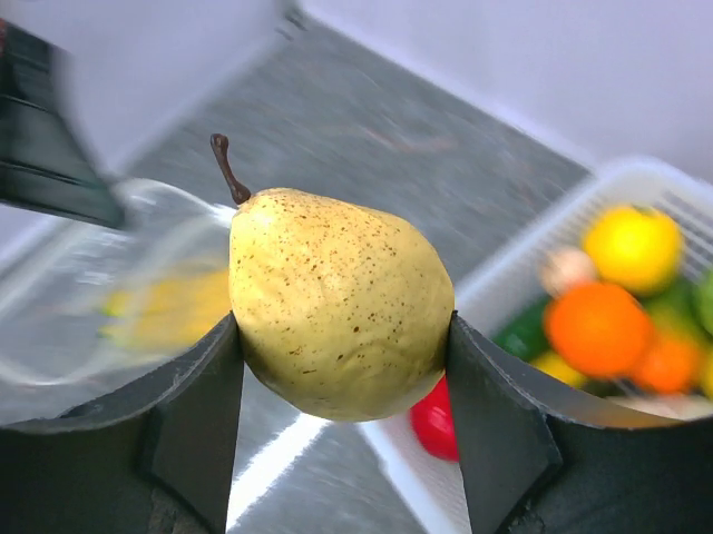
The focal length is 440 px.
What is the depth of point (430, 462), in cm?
36.1
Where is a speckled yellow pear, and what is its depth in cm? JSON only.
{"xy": [342, 299], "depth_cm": 11.7}
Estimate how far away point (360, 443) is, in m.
0.420
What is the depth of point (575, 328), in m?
0.335
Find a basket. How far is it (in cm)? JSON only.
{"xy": [504, 286], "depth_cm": 38.0}
